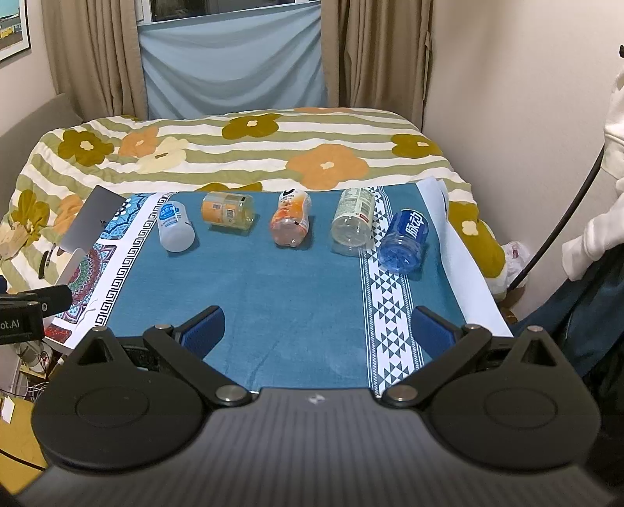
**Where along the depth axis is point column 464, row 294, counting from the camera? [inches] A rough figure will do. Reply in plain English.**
Point column 464, row 294 appears at a camera distance of 13 inches.

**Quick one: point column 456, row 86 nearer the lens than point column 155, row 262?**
No.

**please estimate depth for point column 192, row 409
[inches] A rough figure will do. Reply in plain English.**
Point column 192, row 409 sits 2 inches from the camera.

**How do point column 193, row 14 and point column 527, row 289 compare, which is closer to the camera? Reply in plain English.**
Between point column 193, row 14 and point column 527, row 289, the one more in the foreground is point column 527, row 289.

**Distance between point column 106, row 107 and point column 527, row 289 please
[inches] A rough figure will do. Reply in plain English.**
Point column 106, row 107 and point column 527, row 289 sit about 90 inches from each other.

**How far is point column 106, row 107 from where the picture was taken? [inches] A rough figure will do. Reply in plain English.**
Point column 106, row 107 lies at roughly 51 inches from the camera.

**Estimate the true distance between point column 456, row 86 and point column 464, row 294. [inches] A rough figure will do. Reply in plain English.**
Point column 464, row 294 lies at a distance from point column 456, row 86 of about 45 inches.

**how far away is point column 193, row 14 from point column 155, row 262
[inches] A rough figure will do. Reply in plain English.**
As the crow flies, point column 155, row 262 to point column 193, row 14 is 62 inches.

